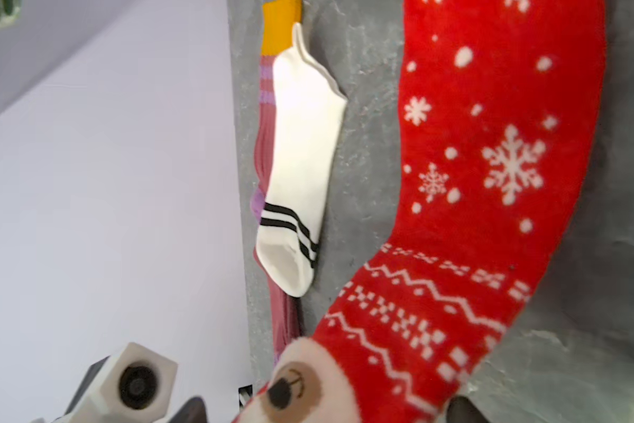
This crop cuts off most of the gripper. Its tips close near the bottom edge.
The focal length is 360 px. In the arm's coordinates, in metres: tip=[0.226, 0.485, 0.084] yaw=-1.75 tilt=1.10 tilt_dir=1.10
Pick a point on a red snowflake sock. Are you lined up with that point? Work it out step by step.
Red snowflake sock: at (505, 43)
Spot straight below the gripper: (510, 345)
Gap right in the image ≈ -0.008 m
Gap up in the image ≈ 0.096 m
Image right, in the arm's axes = (cos(yaw), sin(yaw)) = (cos(-1.75), sin(-1.75)) = (-0.178, -0.984)
Image up, in the arm's axes = (-sin(yaw), cos(yaw)) = (0.984, -0.178)
Move = gap right · image right + gap up · image up = -0.008 · (-0.178, -0.984) + 0.096 · (0.984, -0.178) = (0.096, -0.009) m
Goal = tip + move = (0.226, 0.485) + (0.096, -0.009) = (0.322, 0.476) m
Distance to move = √(0.096² + (-0.009)²) = 0.096 m
Lined up (within 0.02 m)? 0.096 ≥ 0.02, so no
